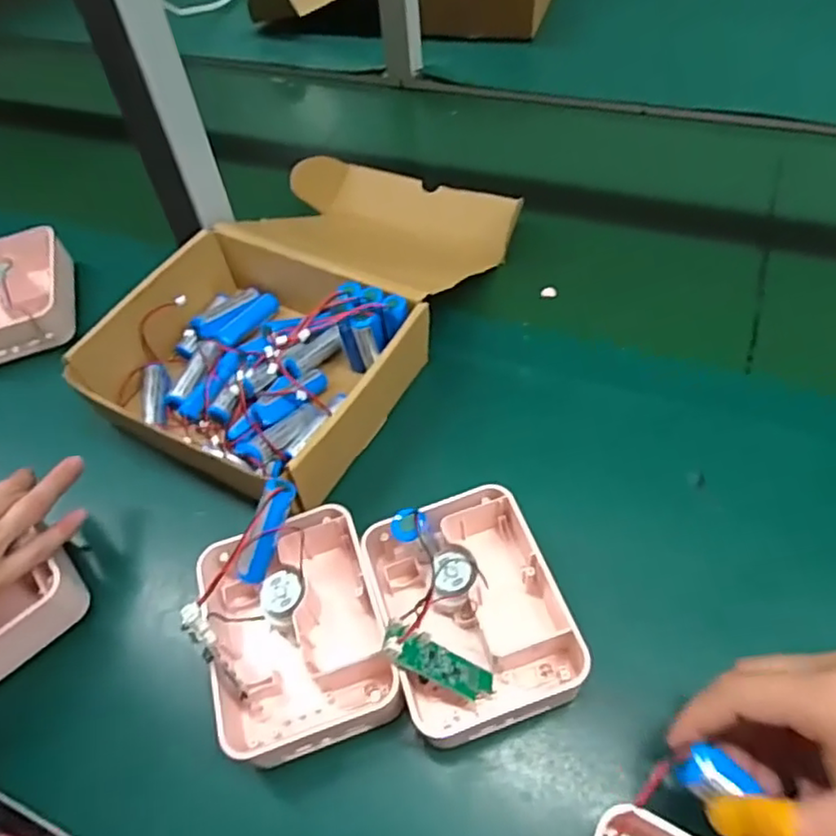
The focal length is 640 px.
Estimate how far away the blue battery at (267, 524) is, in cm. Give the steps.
Endpoints: (284, 480), (249, 584)
Real size ≈ 6.7 cm
Size in the image = sqrt((284 - 249)^2 + (584 - 480)^2) = 110 px
Distance from the camera = focal length * real size / size in the image = 640 * 6.7 / 110 = 39.0 cm
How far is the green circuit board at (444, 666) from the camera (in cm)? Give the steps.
Endpoints: (384, 636), (492, 692)
Real size ≈ 6.7 cm
Size in the image = sqrt((492 - 384)^2 + (692 - 636)^2) = 122 px
Distance from the camera = focal length * real size / size in the image = 640 * 6.7 / 122 = 35.1 cm
